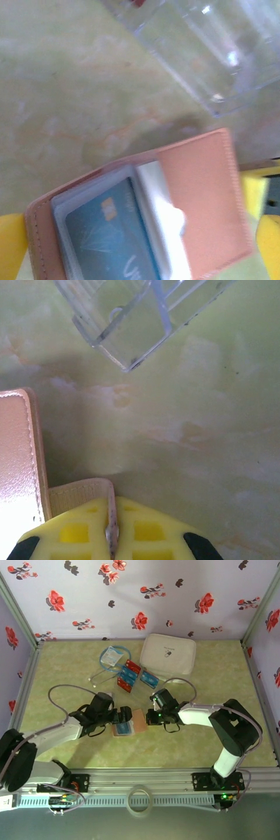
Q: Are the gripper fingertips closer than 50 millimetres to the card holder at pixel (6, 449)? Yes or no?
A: No.
